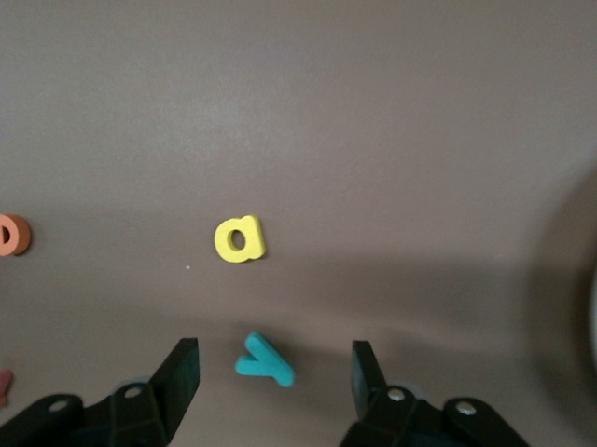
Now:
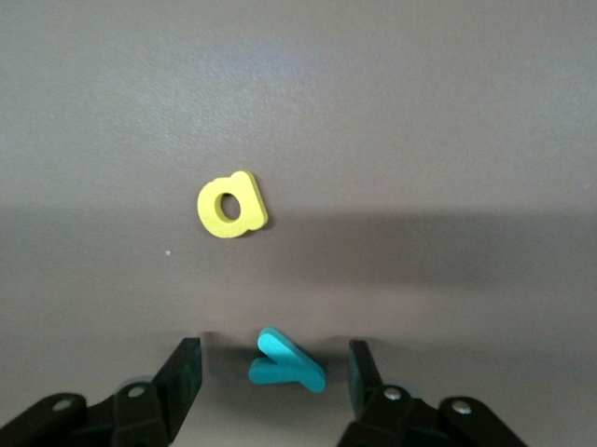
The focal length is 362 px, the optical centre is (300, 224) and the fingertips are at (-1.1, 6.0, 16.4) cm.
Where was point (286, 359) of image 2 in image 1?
[265, 359]
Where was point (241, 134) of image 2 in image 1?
[252, 188]
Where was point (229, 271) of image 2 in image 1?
[231, 286]
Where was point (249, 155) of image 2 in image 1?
[256, 204]
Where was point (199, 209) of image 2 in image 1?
[215, 239]
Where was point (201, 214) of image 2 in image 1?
[216, 243]
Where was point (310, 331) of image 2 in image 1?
[287, 338]
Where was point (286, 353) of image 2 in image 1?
[266, 354]
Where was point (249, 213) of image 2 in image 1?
[251, 246]
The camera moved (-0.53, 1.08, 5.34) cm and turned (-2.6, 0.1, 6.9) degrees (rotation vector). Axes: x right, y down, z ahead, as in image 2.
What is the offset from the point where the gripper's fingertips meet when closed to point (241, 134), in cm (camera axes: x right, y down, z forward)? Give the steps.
Match in image 1: (252, 188)
Lens distortion: small
With the camera's turn undone = (252, 188) rotated by (2.6, -0.1, -6.9) degrees = (246, 177)
Parallax in y = 177 - 134 = 43 px
Pixels from centre = 177 - 224 = -47 px
Depth = (focal length * move down - pixels from centre * move ahead) / parallax = (362 * 1.08 - (-47) * 5.34) / 43 = (390.96 - (-250.98)) / 43 = 641.94 / 43 = 14.9 cm
Right of the camera = (x - centre x) * depth / focal length = (241 - 300) * 14.9 / 362 = -2.4 cm
Down from the camera = (y - centre y) * depth / focal length = (134 - 224) * 14.9 / 362 = -3.7 cm
Offset = (right, down, depth) - fingertips = (-2.4, -3.7, 14.9) - (-1.1, 6.0, 16.4) = (-1.3, -9.7, -1.5) cm
Between the fingers? no
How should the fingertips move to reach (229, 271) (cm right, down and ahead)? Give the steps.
Match in image 1: (231, 286)
Lens distortion: small
With the camera's turn undone = (231, 286) rotated by (2.6, -0.1, -6.9) degrees = (238, 277)
Parallax in x = 238 - 229 = 9 px, too small to triangulate
Depth ≈ 15.6 cm
Right of the camera = (x - centre x) * depth / focal length = (229 - 300) * 15.6 / 362 = -3.1 cm
Down from the camera = (y - centre y) * depth / focal length = (271 - 224) * 15.6 / 362 = 2.0 cm
Offset = (right, down, depth) - fingertips = (-3.1, 2.0, 15.6) - (-1.1, 6.0, 16.4) = (-2.0, -4.0, -0.8) cm
Between the fingers? no
